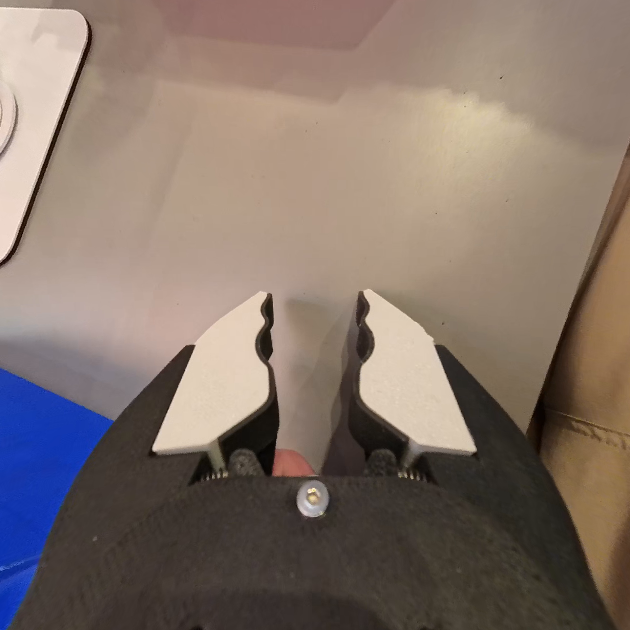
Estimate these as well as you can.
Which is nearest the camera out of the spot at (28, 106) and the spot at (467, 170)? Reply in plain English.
The spot at (467, 170) is nearer the lens.
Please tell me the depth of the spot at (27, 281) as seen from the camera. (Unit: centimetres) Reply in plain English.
It's about 20.9 cm away.
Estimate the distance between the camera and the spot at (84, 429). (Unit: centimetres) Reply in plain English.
Around 15.4 cm.
